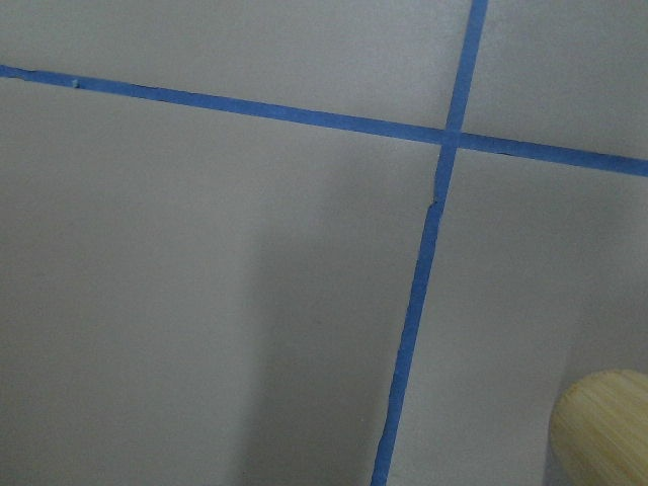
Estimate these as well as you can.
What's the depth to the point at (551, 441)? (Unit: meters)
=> 0.288
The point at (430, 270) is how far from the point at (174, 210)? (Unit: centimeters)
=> 18.8
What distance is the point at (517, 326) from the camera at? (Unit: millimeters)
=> 296
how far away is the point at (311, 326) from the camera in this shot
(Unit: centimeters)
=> 32.2
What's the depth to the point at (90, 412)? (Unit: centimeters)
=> 35.3
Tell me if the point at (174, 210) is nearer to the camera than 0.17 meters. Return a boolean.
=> false
